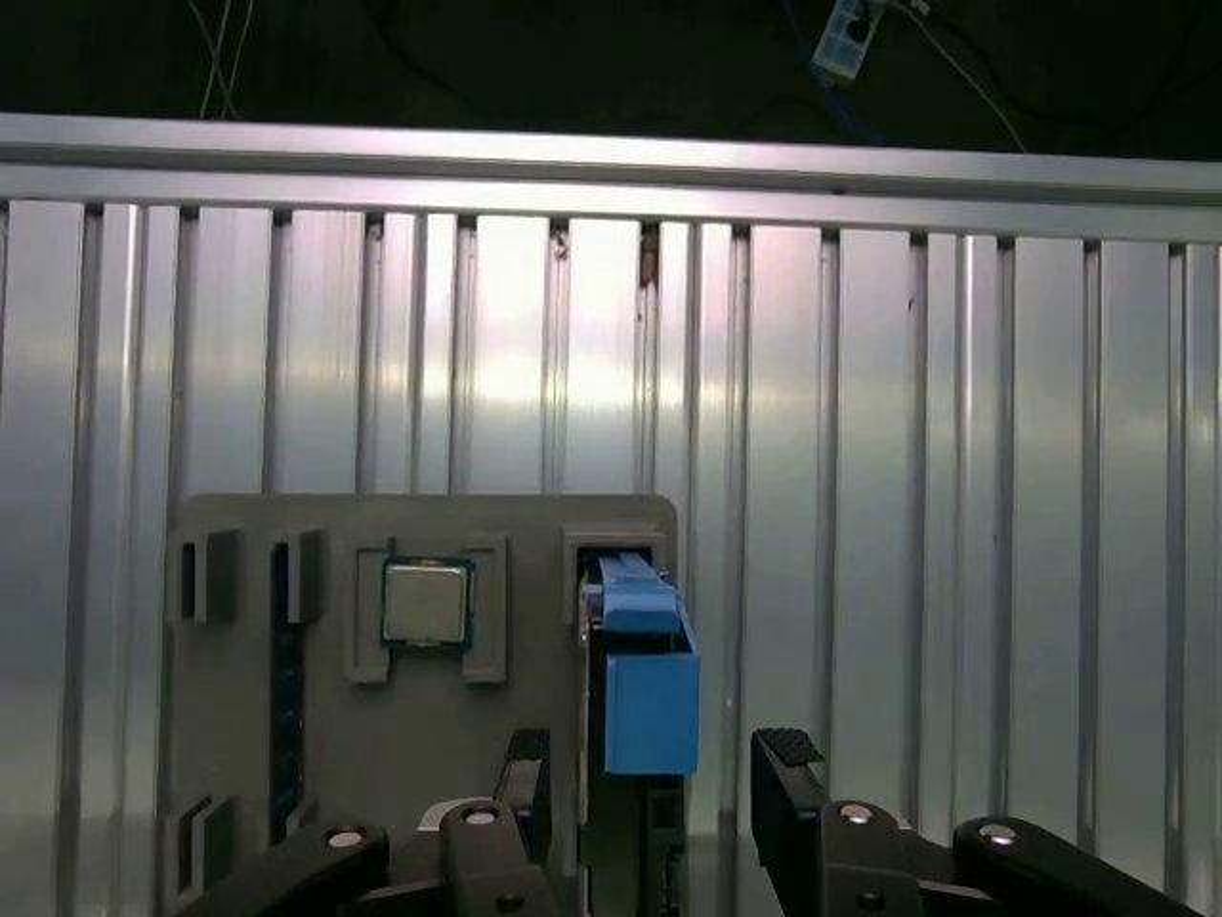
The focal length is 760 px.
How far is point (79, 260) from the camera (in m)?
0.323
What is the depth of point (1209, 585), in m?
0.337
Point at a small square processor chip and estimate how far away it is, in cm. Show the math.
Location: (424, 604)
Endpoints: (425, 560), (425, 646)
Size in pixels = 646 - 560 = 86 px
Physical size: about 3.4 cm
Depth = focal length * physical size / size in pixels = 760 * 3.4 / 86 = 30.0 cm
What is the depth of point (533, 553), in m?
0.316
